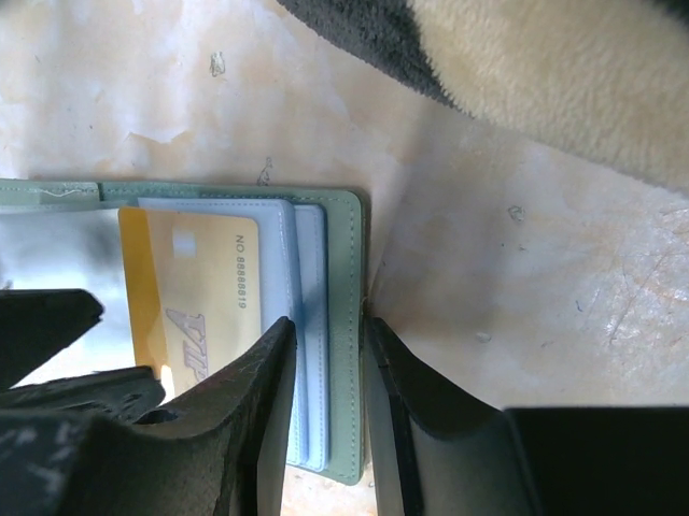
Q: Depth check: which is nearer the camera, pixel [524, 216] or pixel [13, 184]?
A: pixel [524, 216]
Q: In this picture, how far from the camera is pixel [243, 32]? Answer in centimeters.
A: 14.4 centimetres
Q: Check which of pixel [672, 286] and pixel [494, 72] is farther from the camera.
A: pixel [672, 286]
